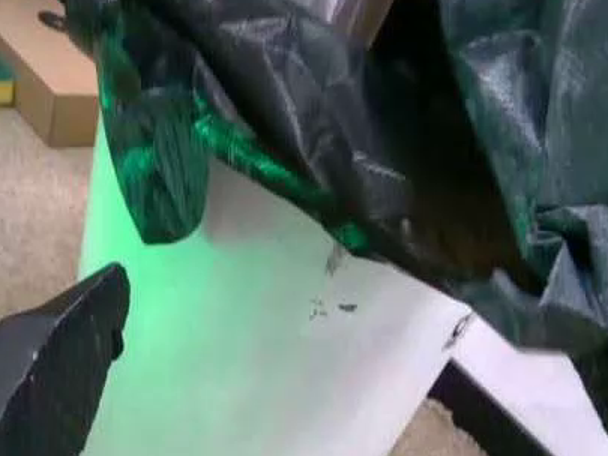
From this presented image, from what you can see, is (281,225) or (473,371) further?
(473,371)

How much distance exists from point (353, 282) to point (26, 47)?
65.1 cm

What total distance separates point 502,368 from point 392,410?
1.278 ft

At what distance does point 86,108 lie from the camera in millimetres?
647

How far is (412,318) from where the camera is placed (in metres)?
0.211

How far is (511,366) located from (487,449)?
83 mm

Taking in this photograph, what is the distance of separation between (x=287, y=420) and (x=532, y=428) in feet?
1.476

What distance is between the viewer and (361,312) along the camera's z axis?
8.00 inches

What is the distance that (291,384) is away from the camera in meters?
0.218

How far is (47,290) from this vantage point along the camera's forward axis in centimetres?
44.6

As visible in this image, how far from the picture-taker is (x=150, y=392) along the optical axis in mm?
240

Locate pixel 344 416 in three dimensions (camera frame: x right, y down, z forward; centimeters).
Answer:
(1.9, 6.8, 23.1)

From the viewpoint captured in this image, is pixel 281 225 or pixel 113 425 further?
pixel 113 425

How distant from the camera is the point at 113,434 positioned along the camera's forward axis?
262mm

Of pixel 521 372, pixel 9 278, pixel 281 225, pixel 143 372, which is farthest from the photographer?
pixel 521 372

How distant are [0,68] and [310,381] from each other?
0.631 m

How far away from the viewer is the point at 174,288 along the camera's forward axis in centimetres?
21.9

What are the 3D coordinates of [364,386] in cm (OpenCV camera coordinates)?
(2.8, 5.5, 22.5)

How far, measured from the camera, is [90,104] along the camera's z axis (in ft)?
2.135

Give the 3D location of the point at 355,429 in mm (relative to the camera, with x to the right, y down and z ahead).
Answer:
(25, 75, 239)

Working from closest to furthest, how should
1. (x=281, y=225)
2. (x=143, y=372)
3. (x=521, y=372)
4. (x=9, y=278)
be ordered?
(x=281, y=225)
(x=143, y=372)
(x=9, y=278)
(x=521, y=372)
